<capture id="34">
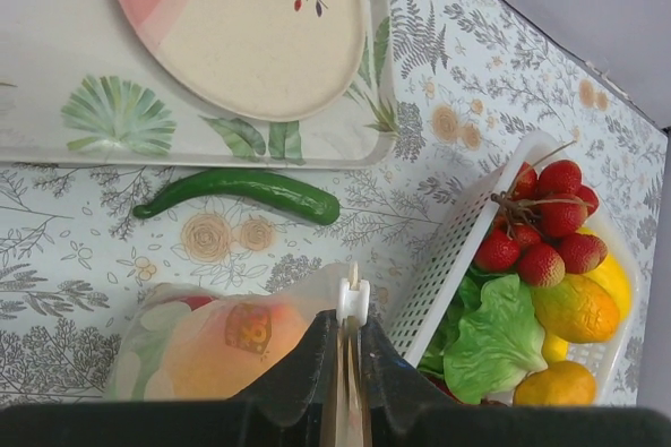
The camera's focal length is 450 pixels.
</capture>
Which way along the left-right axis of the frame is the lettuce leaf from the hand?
Right
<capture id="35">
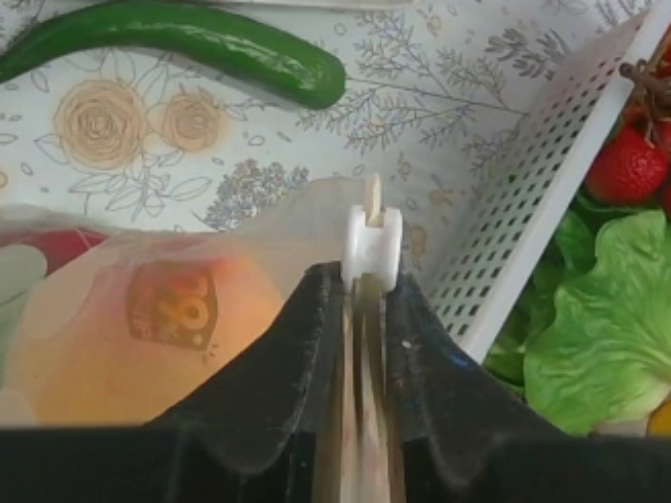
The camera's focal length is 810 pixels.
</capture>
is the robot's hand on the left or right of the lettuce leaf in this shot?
Left
